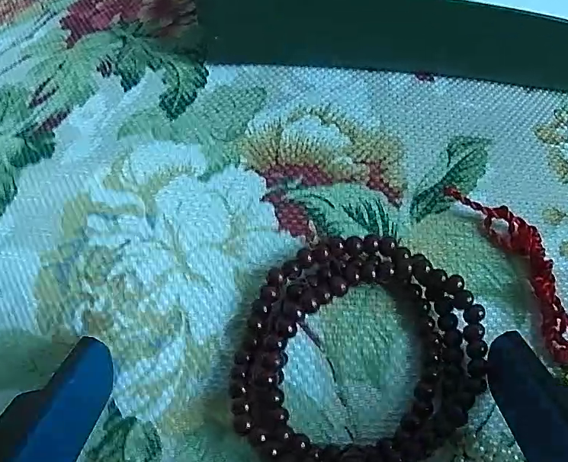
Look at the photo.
<question>How much distance separates the camera from the spot at (71, 435)? Reply in plain English.</question>
<answer>The range from the camera to the spot at (71, 435) is 8.9 centimetres.</answer>
<question>Work out how far the spot at (110, 85) is from the camera's viewpoint. Reply in plain English.</question>
<answer>Looking through the camera, the spot at (110, 85) is about 16.4 centimetres away.</answer>
<question>Need the closer of the spot at (325, 210) and the spot at (473, 434) to the camera. Reply in plain English.</question>
<answer>From the camera's viewpoint, the closer of the spot at (325, 210) and the spot at (473, 434) is the spot at (473, 434).</answer>
<question>Could you estimate how far the spot at (181, 212) is from the camera? Reply in plain English.</question>
<answer>The spot at (181, 212) has a depth from the camera of 13.8 centimetres.</answer>
<question>Give me the range from the camera to the spot at (247, 188). Reply in plain English.</question>
<answer>Judging by eye, the spot at (247, 188) is 14.1 centimetres from the camera.</answer>
<question>distance camera the spot at (229, 174)
Reply in plain English.</question>
<answer>The spot at (229, 174) sits 14.4 centimetres from the camera.</answer>
